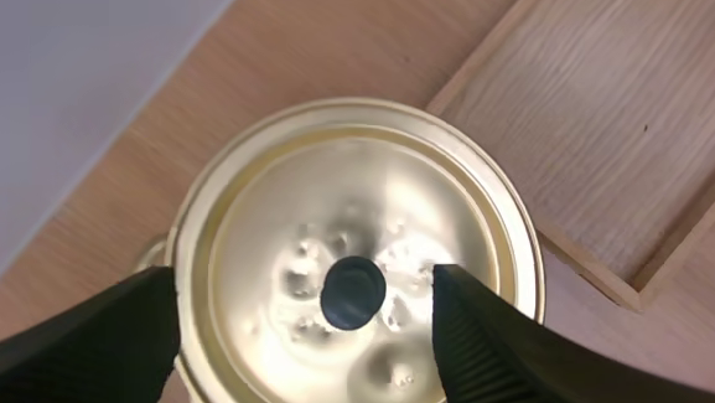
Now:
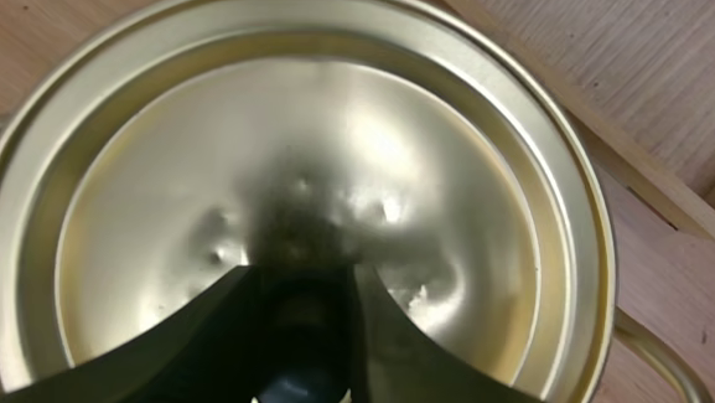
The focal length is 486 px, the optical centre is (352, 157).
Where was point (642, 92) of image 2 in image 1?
[581, 206]
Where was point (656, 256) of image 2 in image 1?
[604, 325]
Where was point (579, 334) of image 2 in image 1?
hidden
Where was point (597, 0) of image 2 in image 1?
[544, 143]
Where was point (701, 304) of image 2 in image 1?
[641, 361]
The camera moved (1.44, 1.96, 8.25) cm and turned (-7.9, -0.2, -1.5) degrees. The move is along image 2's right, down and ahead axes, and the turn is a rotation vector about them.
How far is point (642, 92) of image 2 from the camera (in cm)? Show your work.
In image 1: (581, 206)
Lens distortion: small
Without the rotation = (581, 206) rotated by (7.9, 0.2, 1.5) degrees = (581, 145)
Parallax in x = 581 - 642 = -61 px
Pixels from centre = 581 - 352 = 229 px
Depth = (focal length * move right - pixels from centre * move ahead) / parallax = (486 * 1.44 - 229 * 8.25) / (-61) = (699.84 - 1889.25) / (-61) = -1189.41 / (-61) = 19.5 cm
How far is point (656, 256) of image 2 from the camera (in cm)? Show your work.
In image 1: (604, 325)
Lens distortion: small
Without the rotation = (604, 325) rotated by (7.9, 0.2, 1.5) degrees = (593, 259)
Parallax in x = 593 - 656 = -63 px
Pixels from centre = 593 - 352 = 241 px
Depth = (focal length * move right - pixels from centre * move ahead) / parallax = (486 * 1.44 - 241 * 8.25) / (-63) = (699.84 - 1988.25) / (-63) = -1288.41 / (-63) = 20.5 cm
